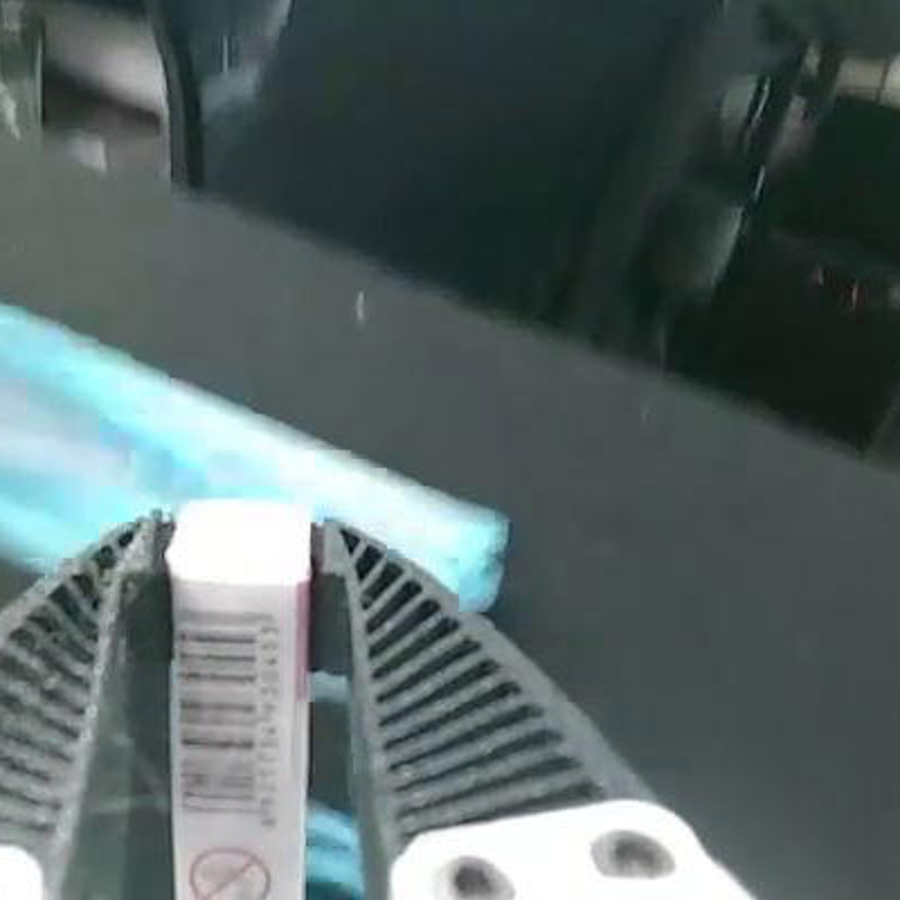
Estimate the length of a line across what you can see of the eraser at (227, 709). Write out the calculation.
Real span: about 1.7 cm
Endpoints: (172, 709), (309, 709)
Span in pixels = 309 - 172 = 137 px
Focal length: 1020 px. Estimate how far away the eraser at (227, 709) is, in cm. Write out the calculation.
Distance from the camera = focal length * real span / span in pixels = 1020 * 1.7 / 137 = 12.7 cm
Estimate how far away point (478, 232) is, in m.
0.73
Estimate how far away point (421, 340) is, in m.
0.45
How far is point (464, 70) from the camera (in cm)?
67.3
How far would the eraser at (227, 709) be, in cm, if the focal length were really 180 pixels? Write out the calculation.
Distance from the camera = focal length * real span / span in pixels = 180 * 1.7 / 137 = 2.2 cm
